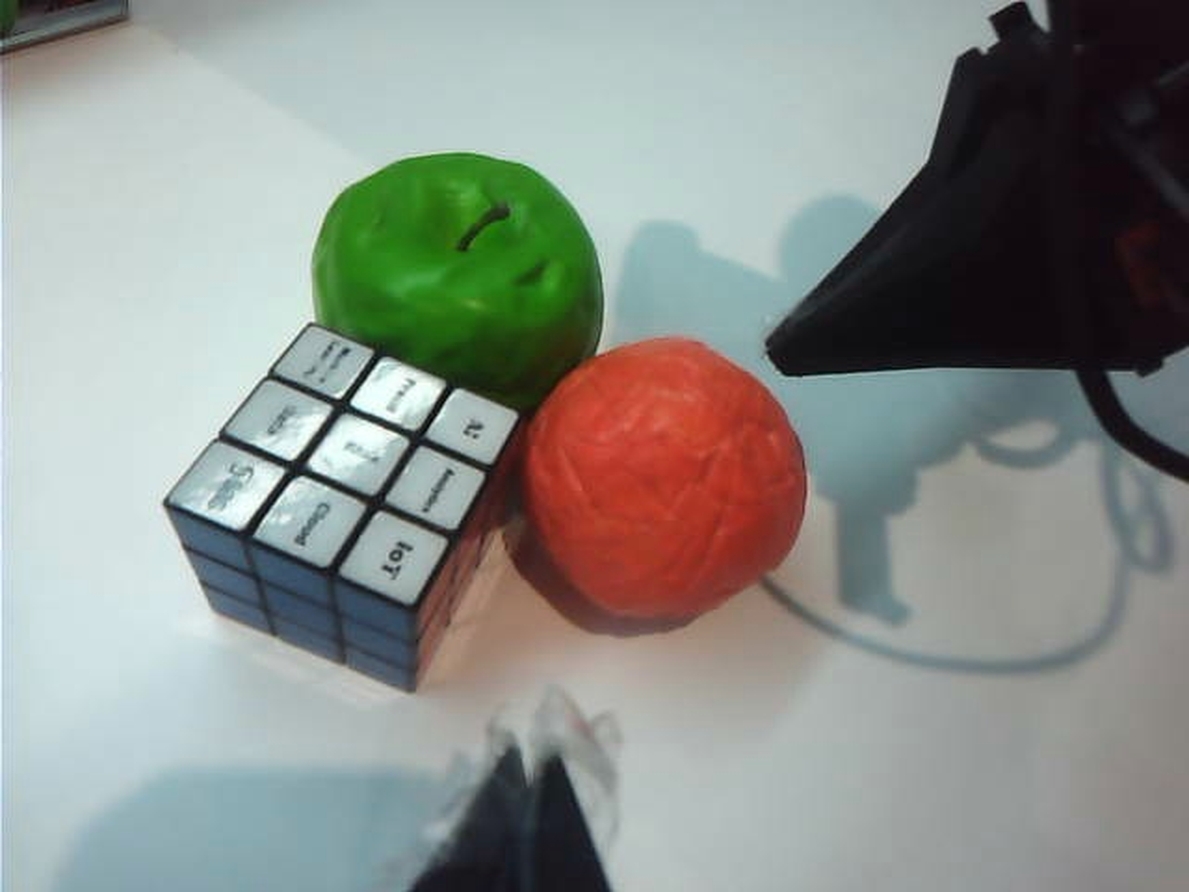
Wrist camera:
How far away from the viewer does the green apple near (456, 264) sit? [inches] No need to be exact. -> 8 in
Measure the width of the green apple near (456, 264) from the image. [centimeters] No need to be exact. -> 7 cm
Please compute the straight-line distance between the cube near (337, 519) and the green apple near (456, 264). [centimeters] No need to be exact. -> 7 cm
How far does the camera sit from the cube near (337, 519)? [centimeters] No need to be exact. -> 17 cm
